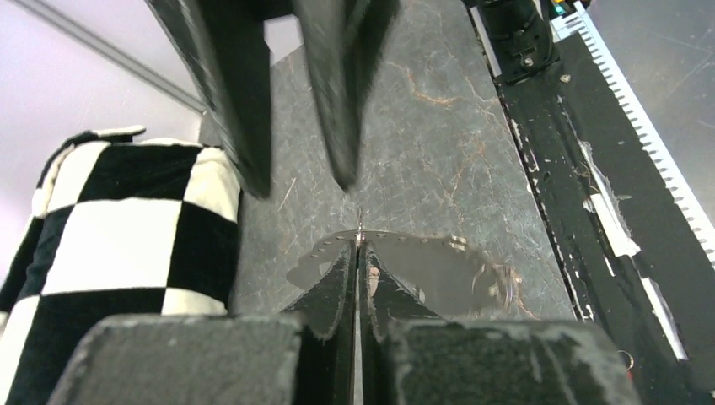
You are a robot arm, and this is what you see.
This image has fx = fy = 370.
Operator: Quick one: depth of the spot at x=101, y=205, in centimetres? Roughly is fine.
Robot: Depth: 56 cm.
Operator: Does the spot at x=463, y=99 fall at a range of less than 28 cm from the camera?
Robot: no
Operator: For the spot at x=342, y=273 and the spot at x=272, y=272, which is farther from the camera?
Robot: The spot at x=272, y=272 is further away.
Operator: Distance from the spot at x=201, y=304 to the spot at x=84, y=89, in centimetres? Roughly is fine.
Robot: Around 56 cm.
Operator: Distance from the spot at x=342, y=273 to the spot at x=471, y=312, in centimetres? Roughly is fine.
Robot: I get 36 cm.
